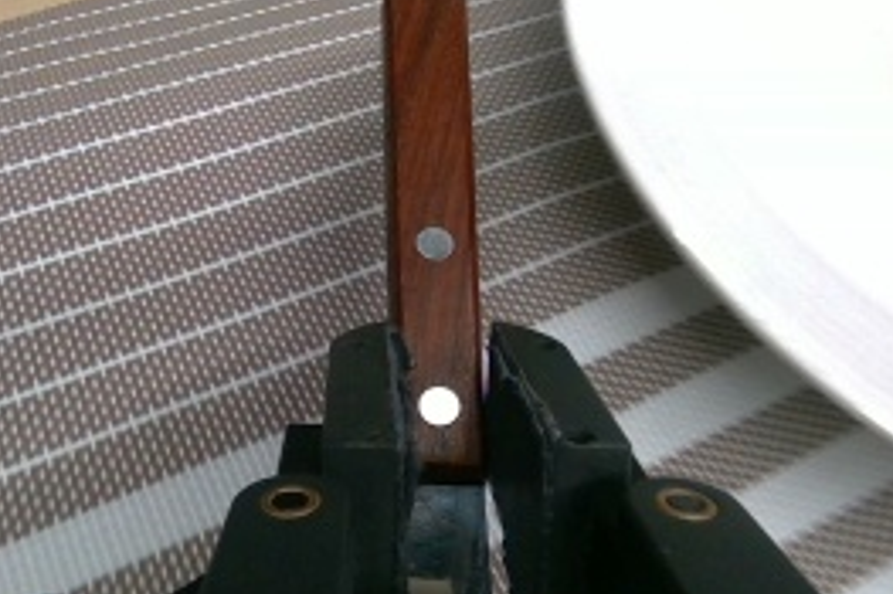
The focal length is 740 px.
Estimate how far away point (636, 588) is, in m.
0.069
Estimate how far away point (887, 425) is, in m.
0.105
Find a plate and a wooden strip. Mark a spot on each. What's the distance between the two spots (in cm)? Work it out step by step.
Plate: pixel (840, 79), depth ≈ 18.0 cm
Wooden strip: pixel (422, 8), depth ≈ 12.7 cm
Difference in the image plane ≈ 10.6 cm
Depth difference = 18.0 - 12.7 = 5.3 cm
Distance = sqrt(difference in the image plane^2 + depth difference^2) = sqrt(10.6^2 + 5.3^2) = 11.9 cm
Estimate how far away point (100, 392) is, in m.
0.134
